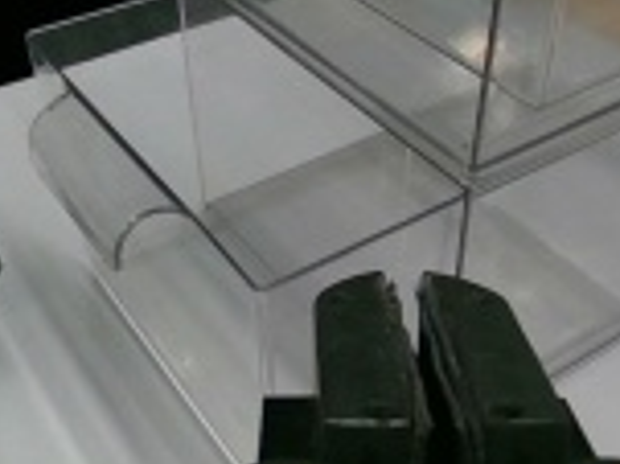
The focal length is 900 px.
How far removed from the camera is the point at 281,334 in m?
0.208

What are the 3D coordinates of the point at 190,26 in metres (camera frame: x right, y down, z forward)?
(-0.041, -0.071, 0.317)

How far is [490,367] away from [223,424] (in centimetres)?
21.8

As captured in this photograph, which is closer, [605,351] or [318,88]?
[318,88]

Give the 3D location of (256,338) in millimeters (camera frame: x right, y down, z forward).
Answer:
(-13, 26, 213)

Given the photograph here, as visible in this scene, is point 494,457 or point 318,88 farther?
point 318,88

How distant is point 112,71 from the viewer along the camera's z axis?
318 millimetres

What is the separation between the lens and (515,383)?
81 millimetres

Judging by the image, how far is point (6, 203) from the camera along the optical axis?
391 mm

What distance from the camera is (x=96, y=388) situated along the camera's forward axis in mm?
312

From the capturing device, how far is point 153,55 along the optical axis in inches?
12.69

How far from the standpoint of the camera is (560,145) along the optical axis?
0.730 feet

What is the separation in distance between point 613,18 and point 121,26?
0.166 m

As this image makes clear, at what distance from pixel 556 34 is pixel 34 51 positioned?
0.541 ft

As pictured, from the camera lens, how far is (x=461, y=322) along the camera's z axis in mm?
94

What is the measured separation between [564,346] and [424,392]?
0.733 feet

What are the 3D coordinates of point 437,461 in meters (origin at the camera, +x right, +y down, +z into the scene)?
(0.012, 0.023, 0.086)

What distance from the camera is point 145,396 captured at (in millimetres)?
310

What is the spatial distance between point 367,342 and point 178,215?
0.437ft

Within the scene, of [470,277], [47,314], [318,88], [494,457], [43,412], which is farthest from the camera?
[47,314]

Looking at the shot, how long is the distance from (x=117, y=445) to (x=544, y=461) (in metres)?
0.240

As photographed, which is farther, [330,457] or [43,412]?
[43,412]

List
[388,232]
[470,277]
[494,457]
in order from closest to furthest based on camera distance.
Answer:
[494,457] → [388,232] → [470,277]
